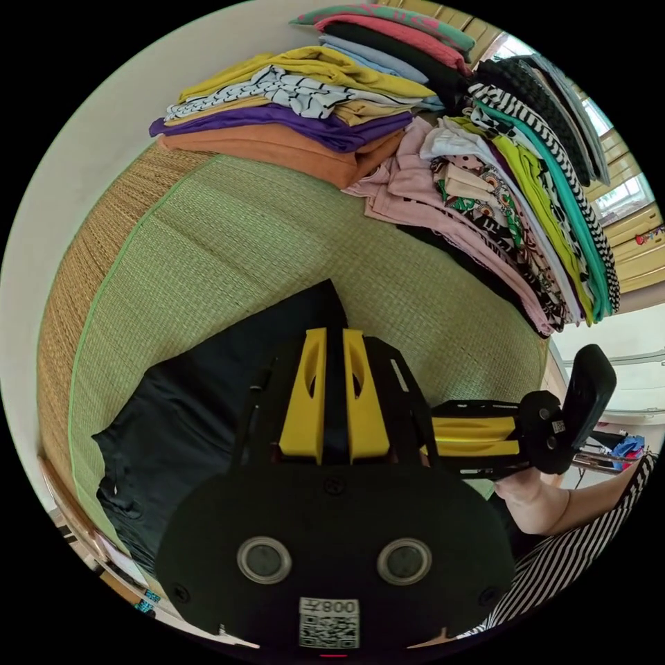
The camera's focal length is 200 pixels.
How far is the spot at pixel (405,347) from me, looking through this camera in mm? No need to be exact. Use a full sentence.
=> The distance from the camera to the spot at pixel (405,347) is 288 mm.
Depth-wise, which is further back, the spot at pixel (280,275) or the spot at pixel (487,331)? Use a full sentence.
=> Of the spot at pixel (280,275) and the spot at pixel (487,331), the more distant from the viewpoint is the spot at pixel (487,331).
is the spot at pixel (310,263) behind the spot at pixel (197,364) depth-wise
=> yes
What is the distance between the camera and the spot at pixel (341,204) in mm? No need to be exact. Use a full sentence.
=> The camera is separated from the spot at pixel (341,204) by 299 mm.
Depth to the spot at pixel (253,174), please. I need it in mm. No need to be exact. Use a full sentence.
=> Along the camera's viewing axis, the spot at pixel (253,174) is 276 mm out.
